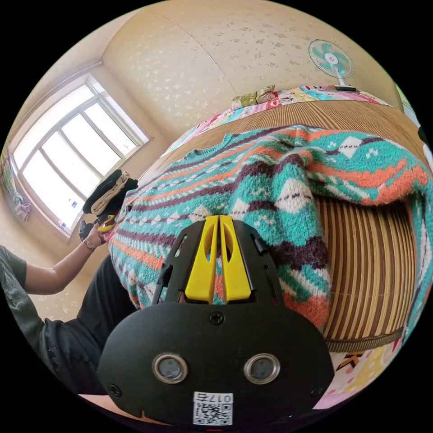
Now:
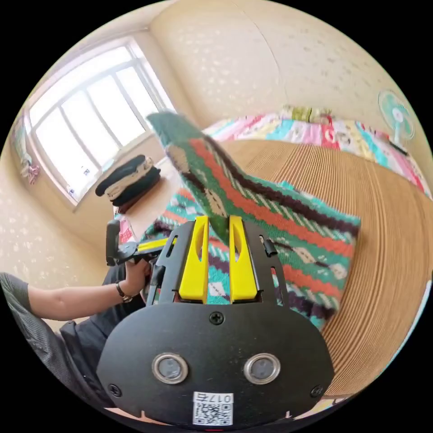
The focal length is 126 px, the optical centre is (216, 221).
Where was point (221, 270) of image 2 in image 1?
[164, 207]
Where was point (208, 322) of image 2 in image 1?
on the gripper
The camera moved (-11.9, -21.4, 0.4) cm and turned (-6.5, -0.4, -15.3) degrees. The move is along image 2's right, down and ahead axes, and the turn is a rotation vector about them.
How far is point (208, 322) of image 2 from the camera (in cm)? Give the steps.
Same point in image 1: it moves with the camera, so can't triangulate
Depth by eye ≈ 4.2 cm
